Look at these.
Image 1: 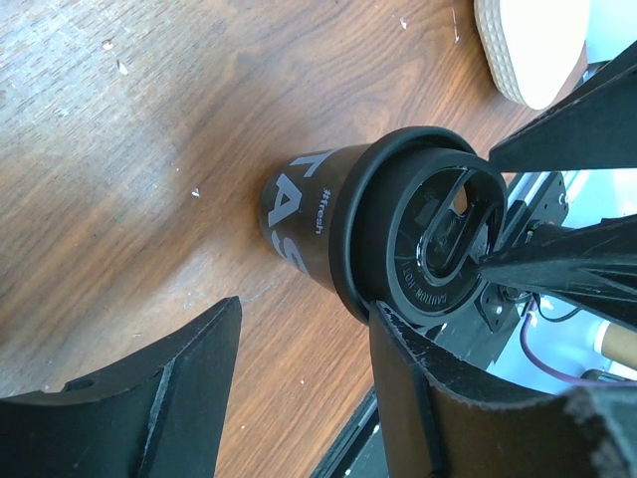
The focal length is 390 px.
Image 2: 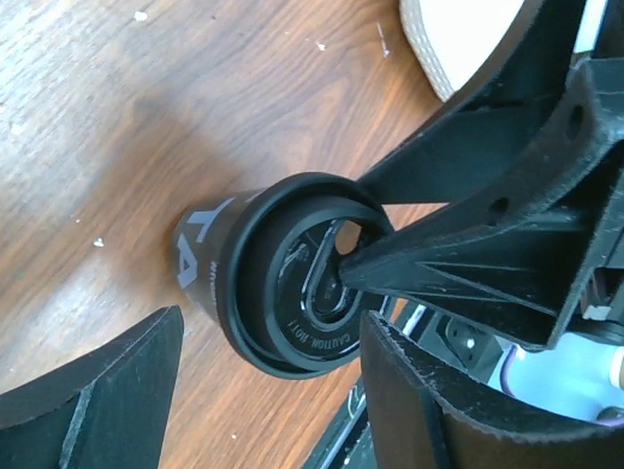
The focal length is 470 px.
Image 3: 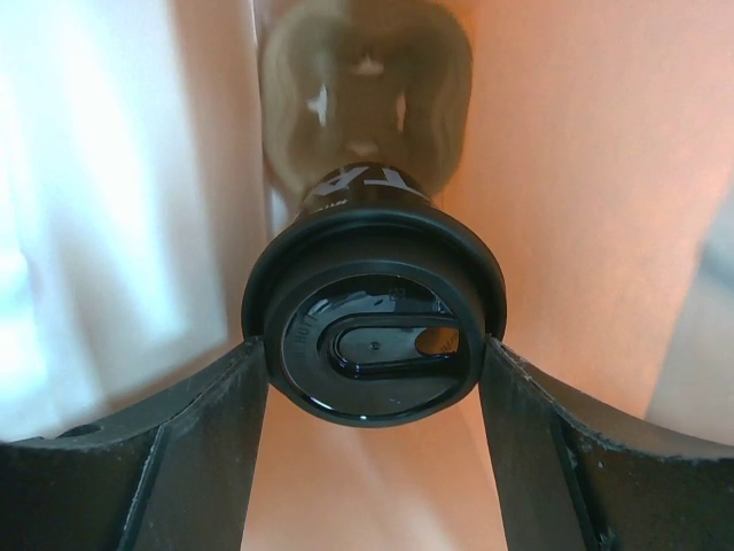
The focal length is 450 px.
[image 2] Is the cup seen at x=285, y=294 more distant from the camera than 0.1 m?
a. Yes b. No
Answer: a.
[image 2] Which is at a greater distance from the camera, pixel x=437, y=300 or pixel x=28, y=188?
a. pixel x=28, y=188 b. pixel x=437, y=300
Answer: a.
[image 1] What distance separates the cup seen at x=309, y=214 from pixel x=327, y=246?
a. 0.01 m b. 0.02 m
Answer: b.
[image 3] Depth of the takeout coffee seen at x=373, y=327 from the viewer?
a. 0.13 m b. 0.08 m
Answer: a.
